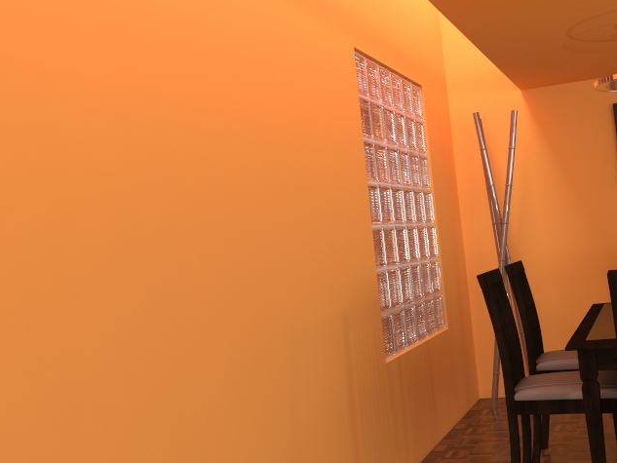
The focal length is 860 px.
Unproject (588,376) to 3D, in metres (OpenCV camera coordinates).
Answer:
(0.84, 0.44, 2.57)

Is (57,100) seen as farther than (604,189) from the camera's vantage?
No

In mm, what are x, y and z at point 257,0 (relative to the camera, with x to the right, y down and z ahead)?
(-150, -687, 2567)

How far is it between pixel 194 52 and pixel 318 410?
1.17 metres

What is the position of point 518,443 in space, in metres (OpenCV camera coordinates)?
(0.69, 0.69, 2.82)

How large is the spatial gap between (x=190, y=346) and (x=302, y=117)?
1.04m

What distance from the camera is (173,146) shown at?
2037 millimetres

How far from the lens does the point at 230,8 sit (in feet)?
7.85

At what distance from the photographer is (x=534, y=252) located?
476 cm

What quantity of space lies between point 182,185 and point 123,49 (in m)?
0.35

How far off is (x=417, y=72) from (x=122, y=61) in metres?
2.66

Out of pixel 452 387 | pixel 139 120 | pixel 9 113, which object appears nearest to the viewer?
pixel 9 113

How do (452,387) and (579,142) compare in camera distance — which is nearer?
(452,387)

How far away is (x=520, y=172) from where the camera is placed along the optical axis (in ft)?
15.7

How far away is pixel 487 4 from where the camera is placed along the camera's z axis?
2.91m

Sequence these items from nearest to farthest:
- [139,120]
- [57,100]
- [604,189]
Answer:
[57,100] → [139,120] → [604,189]

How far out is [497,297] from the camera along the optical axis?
9.85 feet

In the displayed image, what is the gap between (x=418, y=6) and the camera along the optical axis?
14.7 feet

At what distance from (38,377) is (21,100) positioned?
487 mm

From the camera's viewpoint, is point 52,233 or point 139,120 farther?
point 139,120

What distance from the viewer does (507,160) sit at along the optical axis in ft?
15.8

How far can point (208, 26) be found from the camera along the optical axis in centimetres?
226

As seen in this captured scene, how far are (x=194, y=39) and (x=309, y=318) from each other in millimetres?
952
